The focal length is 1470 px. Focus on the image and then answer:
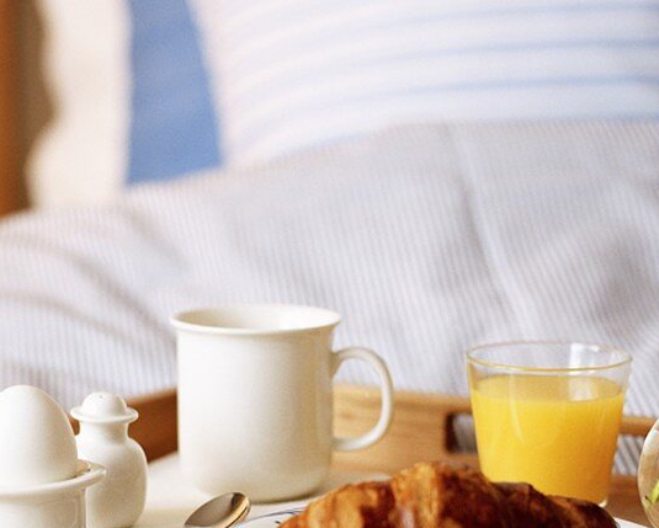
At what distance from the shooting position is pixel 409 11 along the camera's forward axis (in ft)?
5.34

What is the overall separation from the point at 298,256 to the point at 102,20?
1.10 m

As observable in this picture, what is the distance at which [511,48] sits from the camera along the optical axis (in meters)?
1.60

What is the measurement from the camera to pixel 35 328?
1239mm

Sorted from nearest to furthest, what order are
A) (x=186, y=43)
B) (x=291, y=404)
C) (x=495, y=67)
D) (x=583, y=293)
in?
(x=291, y=404) < (x=583, y=293) < (x=495, y=67) < (x=186, y=43)

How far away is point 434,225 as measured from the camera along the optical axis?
1.31 m

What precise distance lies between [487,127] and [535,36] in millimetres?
181

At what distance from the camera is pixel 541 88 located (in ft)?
5.20

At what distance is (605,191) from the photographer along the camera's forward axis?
4.42 feet

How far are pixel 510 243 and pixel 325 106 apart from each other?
0.43 m

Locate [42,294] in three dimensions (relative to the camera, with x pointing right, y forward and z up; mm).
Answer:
(-259, 1320, -28)

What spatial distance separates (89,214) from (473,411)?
2.17 feet

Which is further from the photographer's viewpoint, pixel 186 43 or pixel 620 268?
pixel 186 43

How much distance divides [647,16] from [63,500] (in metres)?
1.04

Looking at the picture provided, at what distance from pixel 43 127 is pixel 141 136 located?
1.83ft

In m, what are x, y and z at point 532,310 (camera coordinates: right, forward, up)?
(0.17, 1.20, -0.04)

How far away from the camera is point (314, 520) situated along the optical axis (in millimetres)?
667

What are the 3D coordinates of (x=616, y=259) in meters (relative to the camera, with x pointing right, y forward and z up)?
(0.25, 1.27, 0.00)

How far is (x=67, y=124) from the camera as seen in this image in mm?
2313

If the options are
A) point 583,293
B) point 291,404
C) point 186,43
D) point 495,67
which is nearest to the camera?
point 291,404

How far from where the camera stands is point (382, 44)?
1.63 m

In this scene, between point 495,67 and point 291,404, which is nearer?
point 291,404

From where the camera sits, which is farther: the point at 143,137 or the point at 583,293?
the point at 143,137
